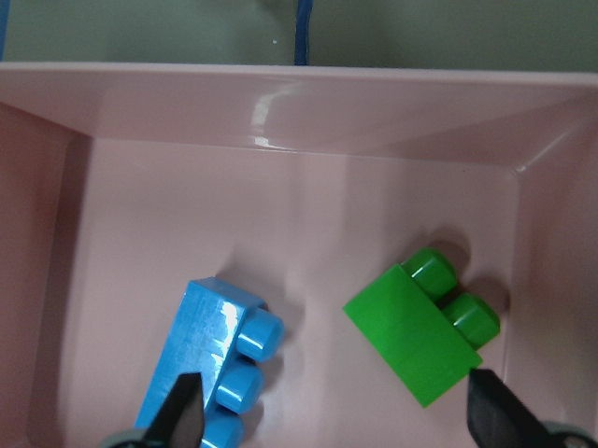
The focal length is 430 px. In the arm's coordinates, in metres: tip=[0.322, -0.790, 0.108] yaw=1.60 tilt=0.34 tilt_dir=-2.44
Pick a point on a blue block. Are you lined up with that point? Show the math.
Blue block: at (222, 330)
Where the gripper would land: (359, 347)
Offset right in the picture ≈ -0.071 m
Offset up in the picture ≈ 0.013 m
Picture right, in the arm's axes = (cos(yaw), sin(yaw)) = (cos(1.60), sin(1.60)) = (-0.029, 1.000)
Picture up, in the arm's axes = (-sin(yaw), cos(yaw)) = (-1.000, -0.029)
Move = offset right * picture right + offset up * picture up = -0.071 * (-0.029, 1.000) + 0.013 * (-1.000, -0.029) = (-0.011, -0.071) m
Goal = tip + move = (0.322, -0.790) + (-0.011, -0.071) = (0.311, -0.861) m
Length of the move = sqrt((-0.011)^2 + (-0.071)^2) = 0.072 m
Lined up (within 0.02 m)? 0.072 >= 0.02, so no
